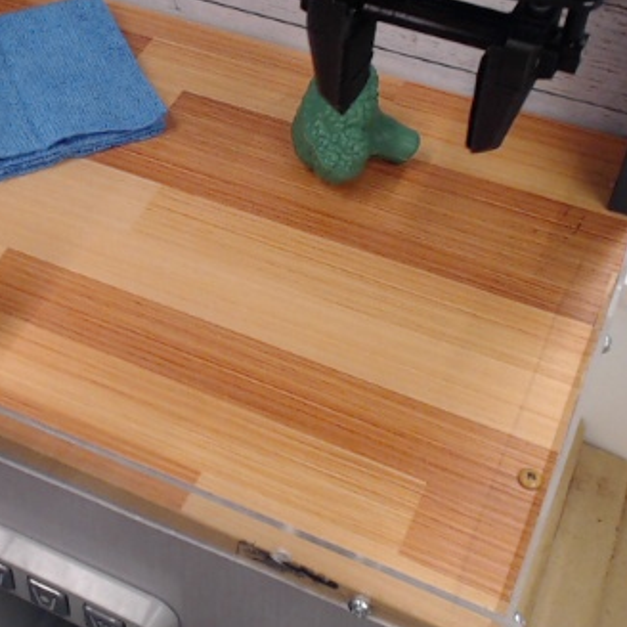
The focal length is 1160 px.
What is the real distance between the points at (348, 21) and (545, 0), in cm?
6.7
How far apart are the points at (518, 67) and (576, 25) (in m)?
0.02
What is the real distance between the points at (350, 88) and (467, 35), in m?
0.06
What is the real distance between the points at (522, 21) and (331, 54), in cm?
6.6
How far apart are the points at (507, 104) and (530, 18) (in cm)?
2.9
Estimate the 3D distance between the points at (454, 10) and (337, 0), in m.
0.04
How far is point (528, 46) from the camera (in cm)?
36.3
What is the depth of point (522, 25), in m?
0.37
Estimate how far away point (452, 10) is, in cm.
38.2
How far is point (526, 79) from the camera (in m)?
0.37
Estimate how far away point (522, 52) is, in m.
0.36
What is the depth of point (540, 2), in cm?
35.7
